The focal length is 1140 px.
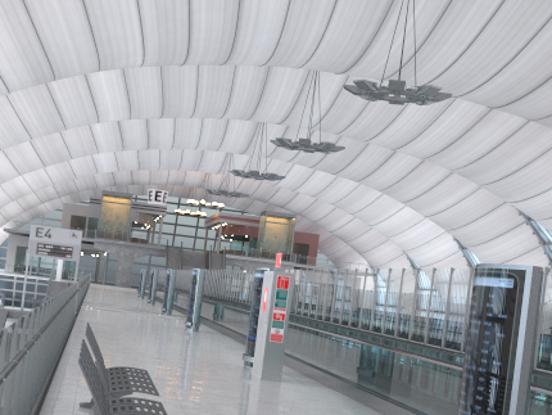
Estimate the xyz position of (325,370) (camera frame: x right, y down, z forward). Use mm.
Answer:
(859, 2866, 20044)

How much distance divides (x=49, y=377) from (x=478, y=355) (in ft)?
21.0

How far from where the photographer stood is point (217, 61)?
5214 cm

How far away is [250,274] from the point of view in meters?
42.3

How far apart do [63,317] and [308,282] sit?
12.0 m

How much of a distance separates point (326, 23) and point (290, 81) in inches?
680

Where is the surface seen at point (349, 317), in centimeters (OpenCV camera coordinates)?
(162, 245, 2539)

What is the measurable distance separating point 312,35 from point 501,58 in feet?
26.0

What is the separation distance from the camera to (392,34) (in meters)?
48.3

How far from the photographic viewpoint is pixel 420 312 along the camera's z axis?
20.2 m

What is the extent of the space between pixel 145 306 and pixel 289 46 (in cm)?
1466

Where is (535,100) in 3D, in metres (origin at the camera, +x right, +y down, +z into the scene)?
(11.41, -4.66, 52.19)

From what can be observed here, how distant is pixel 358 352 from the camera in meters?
17.8

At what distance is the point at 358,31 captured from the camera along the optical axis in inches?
1901

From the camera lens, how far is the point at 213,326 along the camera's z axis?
123ft

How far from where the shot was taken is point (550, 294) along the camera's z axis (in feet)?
48.5

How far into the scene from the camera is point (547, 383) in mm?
13778

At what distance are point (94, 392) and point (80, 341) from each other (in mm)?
16085
